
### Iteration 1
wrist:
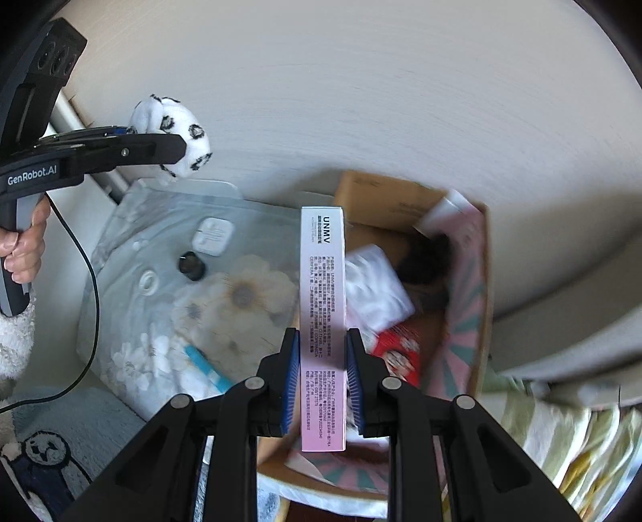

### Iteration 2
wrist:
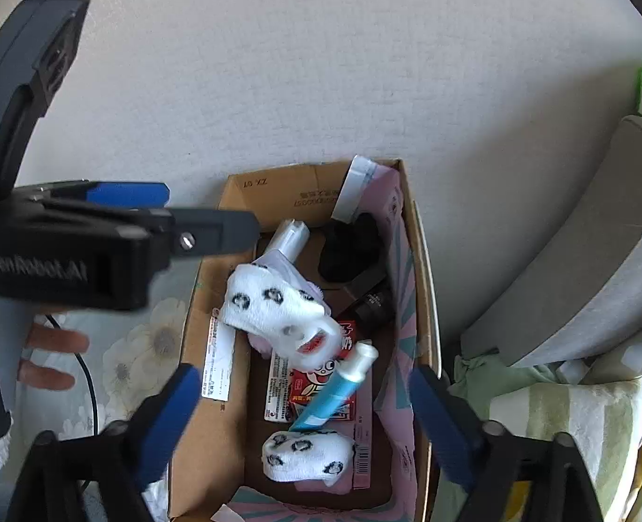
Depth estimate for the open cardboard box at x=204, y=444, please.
0.173 m

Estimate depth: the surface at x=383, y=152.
0.254 m

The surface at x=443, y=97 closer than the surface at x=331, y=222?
yes

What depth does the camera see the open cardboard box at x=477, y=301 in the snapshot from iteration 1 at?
0.221 m

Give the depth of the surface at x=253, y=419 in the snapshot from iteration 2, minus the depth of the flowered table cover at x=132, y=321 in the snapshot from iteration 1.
-0.058 m

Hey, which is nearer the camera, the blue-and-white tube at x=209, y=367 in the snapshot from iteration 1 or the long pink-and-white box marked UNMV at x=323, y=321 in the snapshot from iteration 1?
the long pink-and-white box marked UNMV

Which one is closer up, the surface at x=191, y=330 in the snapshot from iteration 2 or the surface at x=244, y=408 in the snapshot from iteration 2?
the surface at x=191, y=330 in the snapshot from iteration 2

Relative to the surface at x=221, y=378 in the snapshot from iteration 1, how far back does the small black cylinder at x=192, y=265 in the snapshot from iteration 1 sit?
0.054 m

